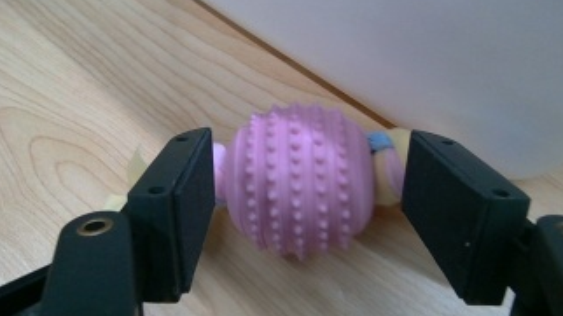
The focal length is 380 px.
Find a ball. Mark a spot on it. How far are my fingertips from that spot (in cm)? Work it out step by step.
Where the fingertips would meet: at (309, 166), depth ≈ 11.2 cm
Ball: at (299, 178), depth ≈ 12.2 cm
Ahead = object depth − fingertip depth = 12.2 − 11.2 = 1.0 cm
Right of the fingertips ≈ -0.2 cm
Down from the fingertips ≈ 0.4 cm
Distance = √(ahead² + right² + down²) = √(1.0² + (-0.2)² + 0.4²) = 1.1 cm
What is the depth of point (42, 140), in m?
0.19
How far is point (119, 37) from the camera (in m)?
0.22
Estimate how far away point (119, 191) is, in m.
0.17
